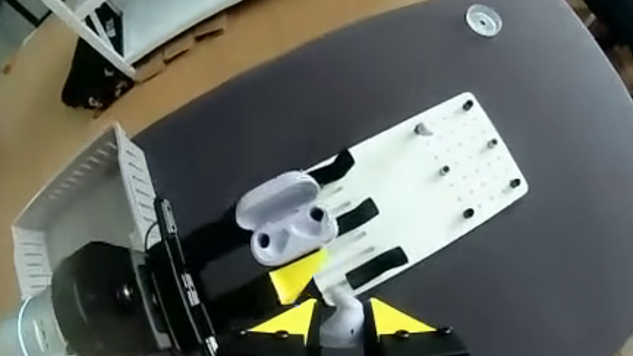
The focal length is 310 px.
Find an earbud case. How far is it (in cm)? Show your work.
Pixel: (280, 224)
Opposite edges: (267, 180), (302, 255)
Span in pixels = √((302 − 267)² + (255 − 180)²) = 83 px
True span ≈ 4.4 cm
Depth = focal length × true span ÷ span in pixels = 310 × 4.4 ÷ 83 = 16.4 cm
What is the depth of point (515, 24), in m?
0.429
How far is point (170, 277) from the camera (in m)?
0.169
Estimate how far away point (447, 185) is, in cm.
36.8
